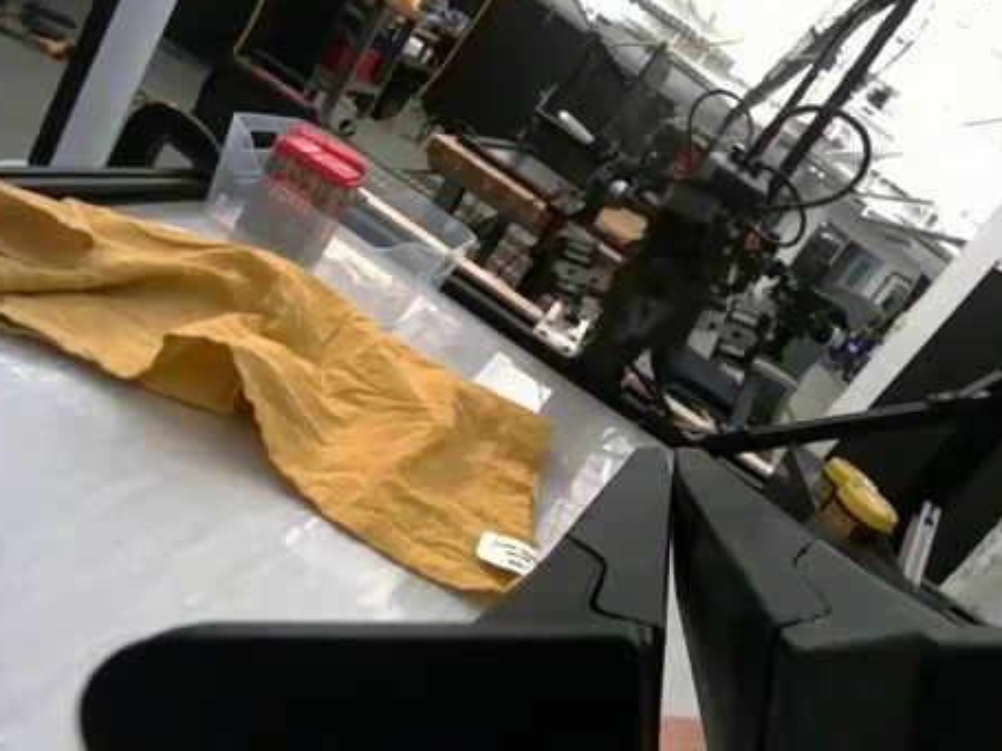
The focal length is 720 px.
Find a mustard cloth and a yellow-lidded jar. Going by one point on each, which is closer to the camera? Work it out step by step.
Mustard cloth: pixel (126, 280), depth ≈ 40.3 cm
Yellow-lidded jar: pixel (855, 509), depth ≈ 56.9 cm
Depths: 40.3 < 56.9
Closer: mustard cloth
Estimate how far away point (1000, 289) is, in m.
3.572
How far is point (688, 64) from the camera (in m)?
4.456
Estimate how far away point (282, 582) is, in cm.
30.7
